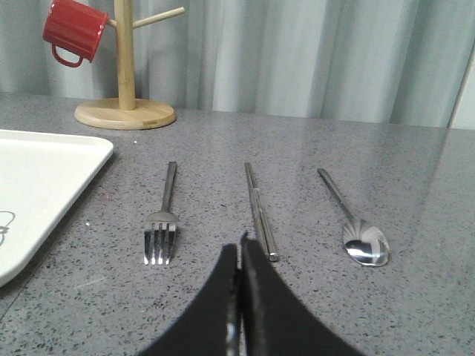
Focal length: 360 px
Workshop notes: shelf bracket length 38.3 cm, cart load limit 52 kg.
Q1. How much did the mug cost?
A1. Can't tell from the photo.

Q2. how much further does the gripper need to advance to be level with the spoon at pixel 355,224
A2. 18.9 cm

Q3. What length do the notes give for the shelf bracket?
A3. The notes give the shelf bracket's length as 38.3 cm.

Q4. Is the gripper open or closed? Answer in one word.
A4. Closed

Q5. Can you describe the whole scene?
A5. Some cutlery is laid out on a speckled grey countertop, with a white tray on the left. Behind it, a red mug hangs from a wooden stand near a pale wall. Dark gripper parts reach in from the bottom of the view.

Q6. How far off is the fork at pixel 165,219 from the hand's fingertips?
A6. 18.6 cm

